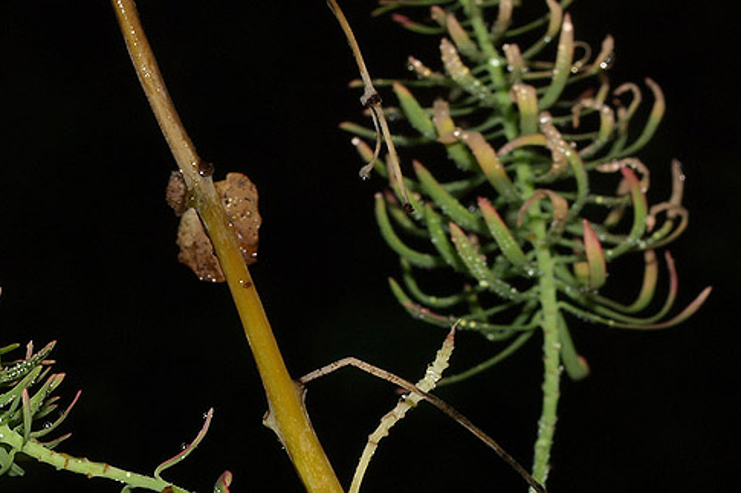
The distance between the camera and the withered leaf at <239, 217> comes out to 19 centimetres.
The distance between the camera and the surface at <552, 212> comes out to 23 centimetres.
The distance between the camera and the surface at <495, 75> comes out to 23 centimetres.
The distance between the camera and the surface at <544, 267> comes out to 22 centimetres.
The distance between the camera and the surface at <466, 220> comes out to 22 centimetres.
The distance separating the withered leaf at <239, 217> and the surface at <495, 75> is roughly 6 centimetres.
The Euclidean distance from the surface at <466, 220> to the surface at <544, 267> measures 1 centimetre.
